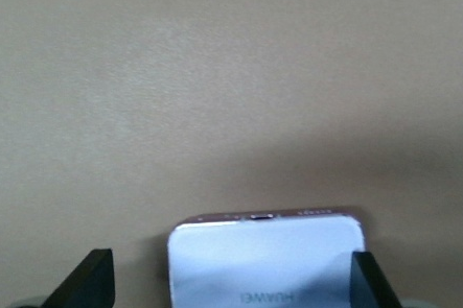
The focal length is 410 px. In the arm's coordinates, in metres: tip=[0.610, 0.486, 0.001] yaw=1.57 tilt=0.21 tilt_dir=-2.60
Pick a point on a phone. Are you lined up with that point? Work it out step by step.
Phone: at (267, 286)
Spot straight below the gripper: (237, 262)
Gap right in the picture ≈ 0.013 m
Gap up in the picture ≈ -0.004 m
Picture right, in the arm's axes = (cos(yaw), sin(yaw)) = (cos(1.57), sin(1.57)) = (0.001, 1.000)
Picture up, in the arm's axes = (-sin(yaw), cos(yaw)) = (-1.000, 0.001)
Move = gap right × picture right + gap up × picture up = 0.013 × (0.001, 1.000) + (-0.004) × (-1.000, 0.001) = (0.004, 0.013) m
Target = tip + move = (0.610, 0.486) + (0.004, 0.013) = (0.614, 0.499) m
Distance to move = √(0.004² + 0.013²) = 0.014 m
Lined up (within 0.02 m)? 0.014 < 0.02, so yes
